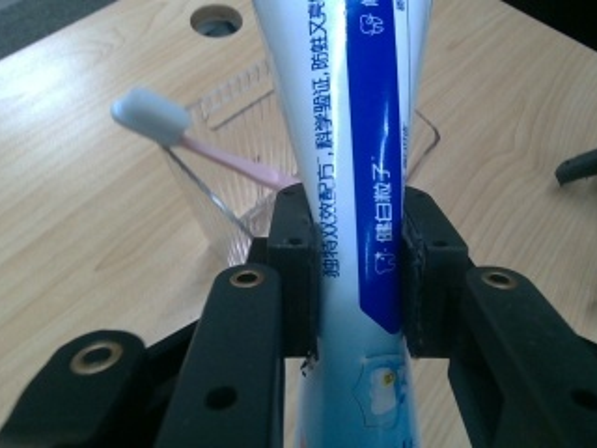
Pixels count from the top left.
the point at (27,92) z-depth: 33.8 cm
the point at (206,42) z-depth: 37.6 cm
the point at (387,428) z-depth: 8.6 cm
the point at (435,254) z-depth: 7.7 cm
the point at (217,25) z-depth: 40.3 cm
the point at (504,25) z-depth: 41.3 cm
